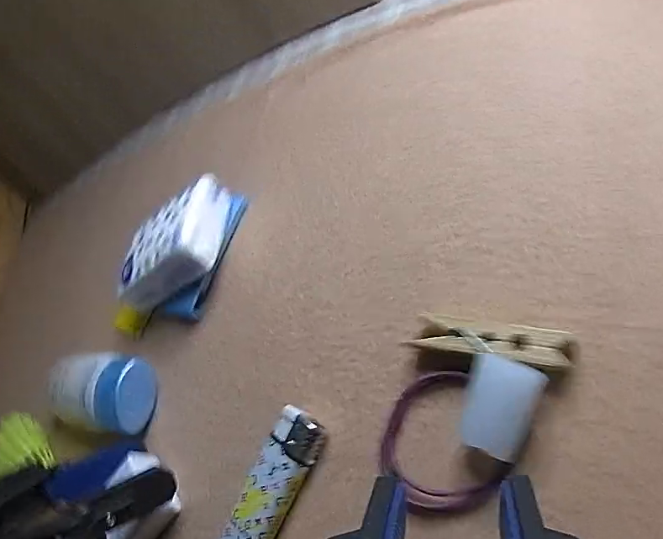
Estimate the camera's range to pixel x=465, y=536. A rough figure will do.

about 14 centimeters

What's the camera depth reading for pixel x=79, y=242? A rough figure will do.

about 49 centimeters

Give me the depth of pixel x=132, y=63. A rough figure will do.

about 46 centimeters

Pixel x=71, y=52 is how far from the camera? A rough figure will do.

about 46 centimeters

